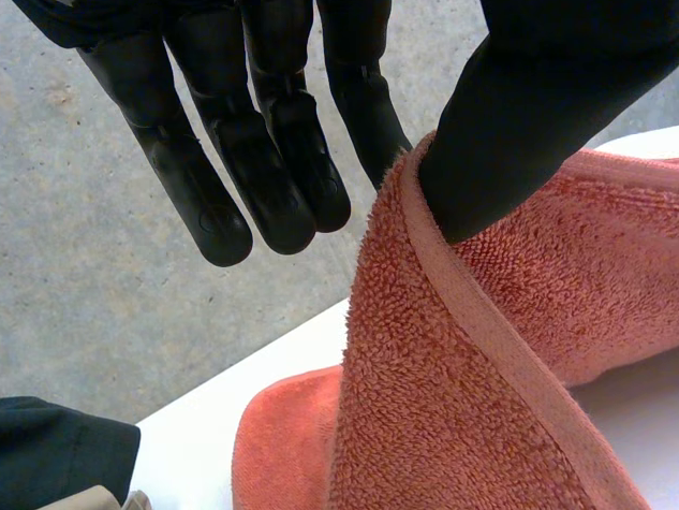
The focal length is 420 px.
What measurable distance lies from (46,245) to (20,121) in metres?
0.148

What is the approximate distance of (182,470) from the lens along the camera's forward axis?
42.7 centimetres

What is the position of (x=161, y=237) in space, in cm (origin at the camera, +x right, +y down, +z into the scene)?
(-23.8, -2.3, 56.1)

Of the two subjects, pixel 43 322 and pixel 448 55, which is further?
pixel 448 55

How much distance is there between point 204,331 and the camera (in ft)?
1.936

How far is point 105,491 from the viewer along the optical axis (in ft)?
0.680

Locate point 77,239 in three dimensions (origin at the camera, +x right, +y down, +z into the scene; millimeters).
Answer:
(-328, -19, 523)

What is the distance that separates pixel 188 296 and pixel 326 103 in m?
0.350

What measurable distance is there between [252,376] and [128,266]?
21.7 centimetres

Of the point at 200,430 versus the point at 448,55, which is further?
the point at 448,55

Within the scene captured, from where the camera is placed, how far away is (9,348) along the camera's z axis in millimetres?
502

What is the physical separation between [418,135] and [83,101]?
488 millimetres

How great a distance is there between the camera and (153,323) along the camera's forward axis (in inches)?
22.20

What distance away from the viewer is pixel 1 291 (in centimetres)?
49.6

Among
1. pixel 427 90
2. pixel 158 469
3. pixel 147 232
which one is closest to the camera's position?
pixel 158 469

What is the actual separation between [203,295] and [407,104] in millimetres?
442

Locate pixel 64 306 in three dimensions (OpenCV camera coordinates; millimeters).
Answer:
(-344, 65, 523)

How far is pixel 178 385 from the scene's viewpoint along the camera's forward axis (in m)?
0.581

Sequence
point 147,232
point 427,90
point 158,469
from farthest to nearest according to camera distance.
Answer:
point 427,90
point 147,232
point 158,469

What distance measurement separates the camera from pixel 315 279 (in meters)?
0.650

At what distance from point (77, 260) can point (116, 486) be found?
388mm

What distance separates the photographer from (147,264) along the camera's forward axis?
55.6 centimetres

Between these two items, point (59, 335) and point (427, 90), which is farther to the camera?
point (427, 90)
